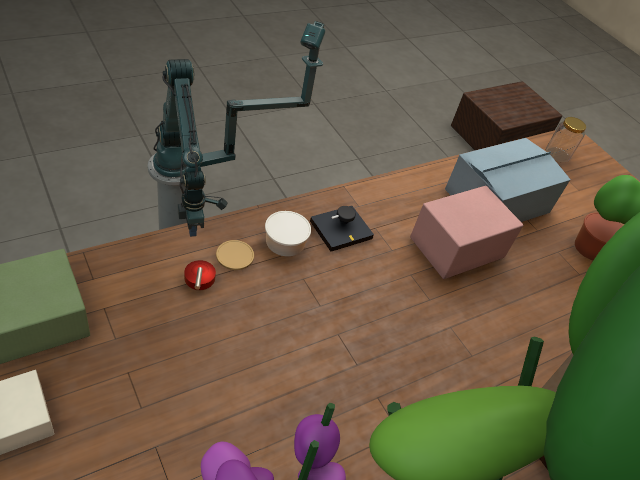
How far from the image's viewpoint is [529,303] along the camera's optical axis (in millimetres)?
2172

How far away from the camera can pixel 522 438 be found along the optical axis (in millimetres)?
796

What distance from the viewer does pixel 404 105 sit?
436.6 centimetres

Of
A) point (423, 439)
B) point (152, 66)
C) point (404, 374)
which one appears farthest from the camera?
point (152, 66)

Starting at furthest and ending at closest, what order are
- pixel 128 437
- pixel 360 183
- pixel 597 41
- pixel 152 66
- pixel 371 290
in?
pixel 597 41, pixel 152 66, pixel 360 183, pixel 371 290, pixel 128 437

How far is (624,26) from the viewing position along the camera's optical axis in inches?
220.26

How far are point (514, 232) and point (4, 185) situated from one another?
8.499 feet

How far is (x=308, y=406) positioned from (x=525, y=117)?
2922 mm

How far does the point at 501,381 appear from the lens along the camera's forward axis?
1.930 meters

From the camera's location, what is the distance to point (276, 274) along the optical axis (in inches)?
81.50

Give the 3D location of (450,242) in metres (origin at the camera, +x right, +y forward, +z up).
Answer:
(0.444, 2.086, -0.009)

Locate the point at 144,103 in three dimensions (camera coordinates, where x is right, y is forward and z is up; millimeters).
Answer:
(-1114, 3890, 866)

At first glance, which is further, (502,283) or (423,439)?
(502,283)

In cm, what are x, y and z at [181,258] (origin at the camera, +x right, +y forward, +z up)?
(-46.3, 204.9, -6.2)

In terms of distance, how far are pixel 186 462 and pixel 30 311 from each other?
586 mm

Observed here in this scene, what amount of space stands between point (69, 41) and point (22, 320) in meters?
3.158

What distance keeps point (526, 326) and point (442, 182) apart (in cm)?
72.6

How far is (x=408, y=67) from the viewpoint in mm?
4729

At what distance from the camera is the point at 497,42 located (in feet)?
17.239

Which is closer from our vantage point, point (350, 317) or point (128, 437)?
point (128, 437)

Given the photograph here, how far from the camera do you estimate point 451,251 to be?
2094 mm

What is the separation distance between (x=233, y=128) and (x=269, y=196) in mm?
1277

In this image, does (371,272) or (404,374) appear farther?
(371,272)
